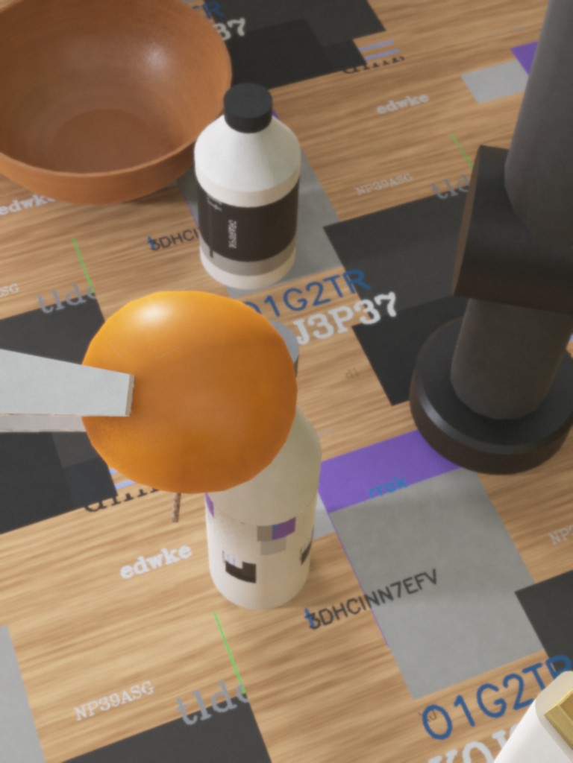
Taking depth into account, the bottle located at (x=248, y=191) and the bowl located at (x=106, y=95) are 231 millimeters apart.
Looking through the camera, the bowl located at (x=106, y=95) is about 891 millimeters away.
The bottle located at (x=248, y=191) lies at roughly 719 millimeters from the camera.
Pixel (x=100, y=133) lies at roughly 874 millimeters from the camera.
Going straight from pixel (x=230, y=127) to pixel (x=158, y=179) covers 96 millimeters.
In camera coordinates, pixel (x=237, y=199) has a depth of 726 millimeters.
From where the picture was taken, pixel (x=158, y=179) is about 783 millimeters away.
